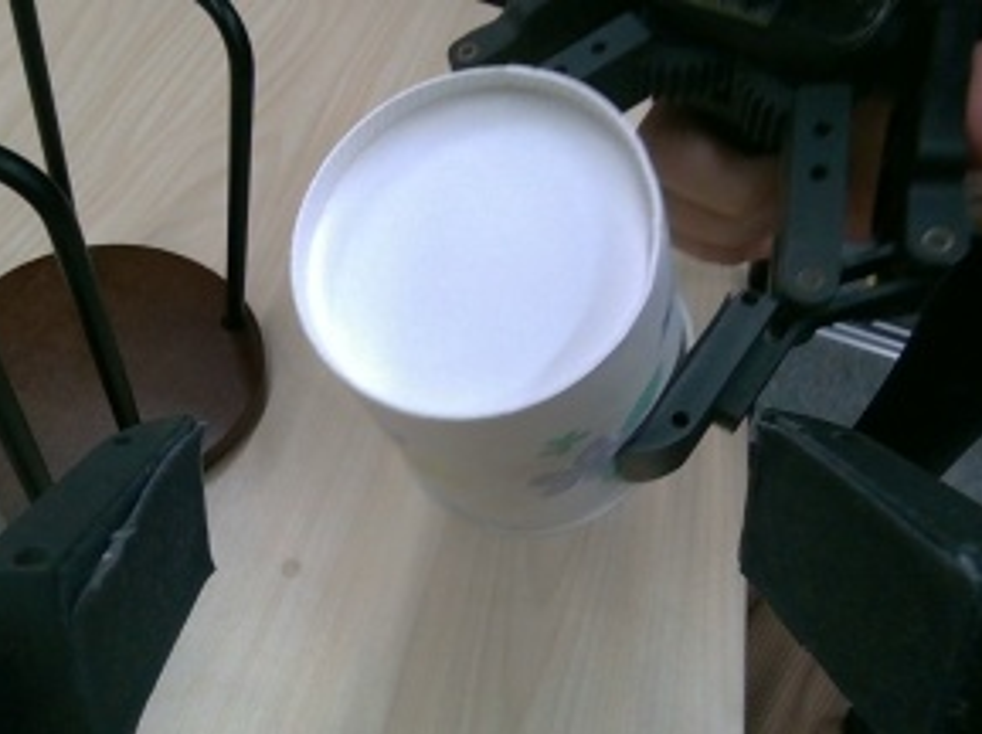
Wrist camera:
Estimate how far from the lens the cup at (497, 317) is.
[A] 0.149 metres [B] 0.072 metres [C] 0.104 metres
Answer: C
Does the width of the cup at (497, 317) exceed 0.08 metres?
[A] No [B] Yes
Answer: A
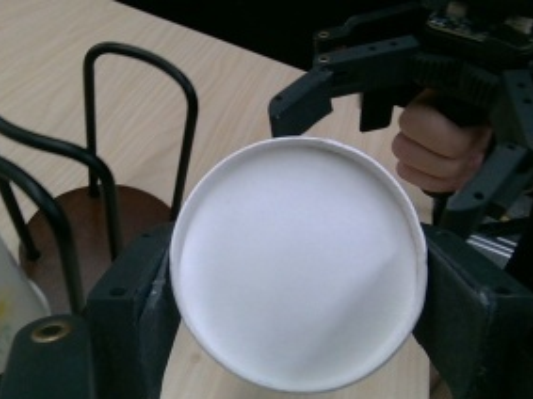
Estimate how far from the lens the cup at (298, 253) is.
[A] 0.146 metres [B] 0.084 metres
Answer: B
